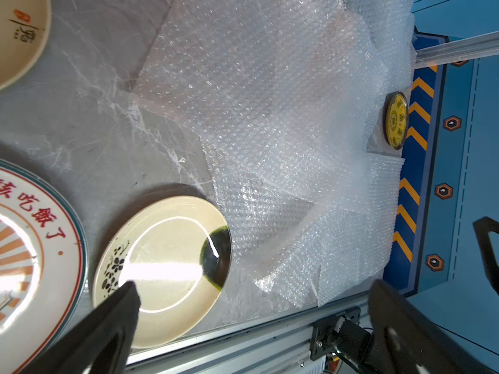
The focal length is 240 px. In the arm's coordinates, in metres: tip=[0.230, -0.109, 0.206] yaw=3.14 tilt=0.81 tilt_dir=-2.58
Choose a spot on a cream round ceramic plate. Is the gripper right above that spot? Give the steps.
Cream round ceramic plate: pixel (168, 251)
Where the gripper would land: (128, 202)
Error right in the picture ~ 0.037 m
Error up in the picture ~ -0.059 m
Picture right, in the arm's axes = (cos(yaw), sin(yaw)) = (cos(3.14), sin(3.14)) = (-1.000, 0.002)
Picture up, in the arm's axes = (-sin(yaw), cos(yaw)) = (-0.002, -1.000)
Move = error right * picture right + error up * picture up = 0.037 * (-1.000, 0.002) + (-0.059) * (-0.002, -1.000) = (-0.037, 0.059) m
Goal = tip + move = (0.230, -0.109) + (-0.037, 0.059) = (0.193, -0.050) m
Distance to move = sqrt((-0.037)**2 + 0.059**2) = 0.070 m
Lined up (within 0.02 m)? 0.070 >= 0.02, so no
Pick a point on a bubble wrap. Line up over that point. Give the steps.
Bubble wrap: pixel (278, 59)
Where the gripper would land: (128, 202)
Error right in the picture ~ 0.210 m
Error up in the picture ~ 0.172 m
Picture right, in the arm's axes = (cos(yaw), sin(yaw)) = (cos(3.14), sin(3.14)) = (-1.000, 0.002)
Picture up, in the arm's axes = (-sin(yaw), cos(yaw)) = (-0.002, -1.000)
Move = error right * picture right + error up * picture up = 0.210 * (-1.000, 0.002) + 0.172 * (-0.002, -1.000) = (-0.210, -0.172) m
Goal = tip + move = (0.230, -0.109) + (-0.210, -0.172) = (0.020, -0.281) m
Distance to move = sqrt((-0.210)**2 + (-0.172)**2) = 0.271 m
Lined up before moving (within 0.02 m)? 0.271 >= 0.02, so no
